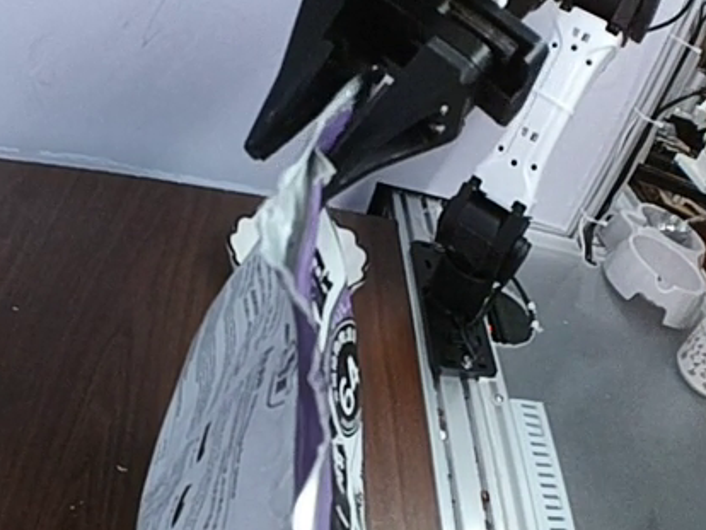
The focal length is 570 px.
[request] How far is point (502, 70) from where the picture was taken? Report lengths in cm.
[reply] It's roughly 21.0 cm from the lens.
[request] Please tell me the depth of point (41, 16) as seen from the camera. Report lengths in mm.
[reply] The camera is 584 mm from point (41, 16).
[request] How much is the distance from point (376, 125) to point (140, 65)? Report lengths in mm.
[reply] About 545 mm, straight-line.
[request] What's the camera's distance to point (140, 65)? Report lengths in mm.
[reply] About 640 mm.
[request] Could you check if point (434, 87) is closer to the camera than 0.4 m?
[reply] yes
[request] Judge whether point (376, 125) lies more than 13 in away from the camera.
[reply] no
